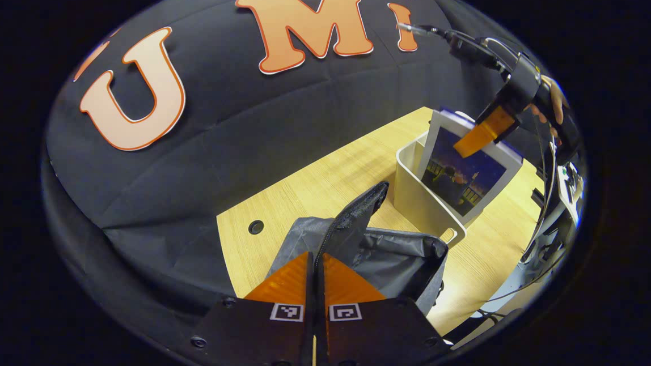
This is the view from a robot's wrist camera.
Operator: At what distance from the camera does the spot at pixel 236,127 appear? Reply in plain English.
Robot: Its depth is about 43.8 centimeters.
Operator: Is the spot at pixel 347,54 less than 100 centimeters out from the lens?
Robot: yes
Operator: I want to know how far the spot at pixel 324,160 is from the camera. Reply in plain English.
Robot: Its depth is about 73.3 centimeters.
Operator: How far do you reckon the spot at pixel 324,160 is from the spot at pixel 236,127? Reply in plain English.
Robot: Roughly 38.7 centimeters.
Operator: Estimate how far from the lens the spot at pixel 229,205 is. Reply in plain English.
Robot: About 64.1 centimeters from the camera.
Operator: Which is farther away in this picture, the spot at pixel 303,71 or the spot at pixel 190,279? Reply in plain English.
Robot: The spot at pixel 190,279 is the more distant one.
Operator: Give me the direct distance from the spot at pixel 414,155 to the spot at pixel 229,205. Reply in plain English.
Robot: Around 67.2 centimeters.
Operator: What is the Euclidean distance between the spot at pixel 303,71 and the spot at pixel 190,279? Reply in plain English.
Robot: My estimate is 102.5 centimeters.
